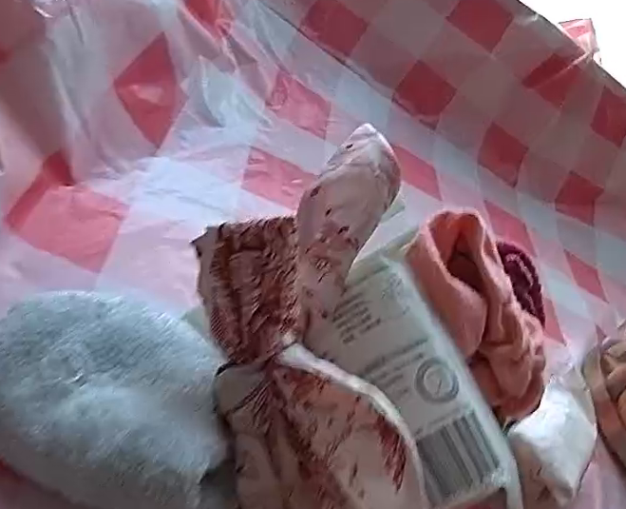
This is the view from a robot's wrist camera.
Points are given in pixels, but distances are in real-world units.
I'd like to know the distance between pixel (301, 291) and pixel (547, 276).
37.2 centimeters.
the depth at pixel (76, 116)?
28.4 centimeters.
Report the depth value at pixel (423, 418).
19.5 centimeters.
How much distance separates the camera from pixel (622, 329)?
41.9 centimeters.
Work out how far pixel (76, 116) is from pixel (54, 264).
8.3 centimeters.
How far back from the lens is pixel (301, 291)?
21.4 centimeters.
Pixel (547, 276) closer than 80 centimeters to the lens? Yes or no?
Yes.
